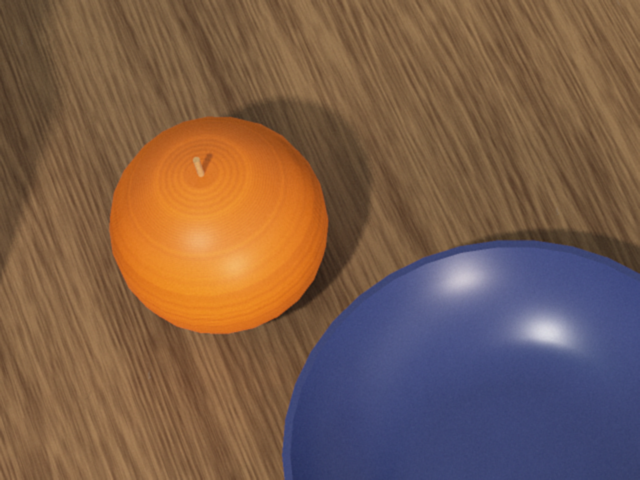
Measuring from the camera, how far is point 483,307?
34.33 inches

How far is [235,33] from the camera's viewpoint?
968 mm

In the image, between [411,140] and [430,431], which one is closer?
[430,431]

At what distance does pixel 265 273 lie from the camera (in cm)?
84.5

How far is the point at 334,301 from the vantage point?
0.899 metres

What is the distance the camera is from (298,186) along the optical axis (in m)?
0.854

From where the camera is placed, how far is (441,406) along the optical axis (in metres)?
0.866

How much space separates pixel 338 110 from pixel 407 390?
0.136 meters

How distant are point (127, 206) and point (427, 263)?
11.6 centimetres

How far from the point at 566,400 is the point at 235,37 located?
0.223 meters

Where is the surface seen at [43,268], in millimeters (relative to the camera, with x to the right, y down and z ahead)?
(-112, 12, 924)

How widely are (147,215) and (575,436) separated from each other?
0.591ft

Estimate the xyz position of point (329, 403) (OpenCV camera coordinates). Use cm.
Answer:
(0.4, 6.1, 85.4)

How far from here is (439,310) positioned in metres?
0.871

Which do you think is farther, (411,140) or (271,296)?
(411,140)

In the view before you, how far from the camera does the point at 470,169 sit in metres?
0.920

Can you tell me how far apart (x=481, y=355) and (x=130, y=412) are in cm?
13.9

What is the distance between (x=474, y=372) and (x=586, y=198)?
8.9cm

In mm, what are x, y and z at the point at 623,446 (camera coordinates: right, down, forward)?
(113, 77, 849)

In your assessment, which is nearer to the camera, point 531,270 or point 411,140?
point 531,270

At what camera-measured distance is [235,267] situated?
2.756 feet
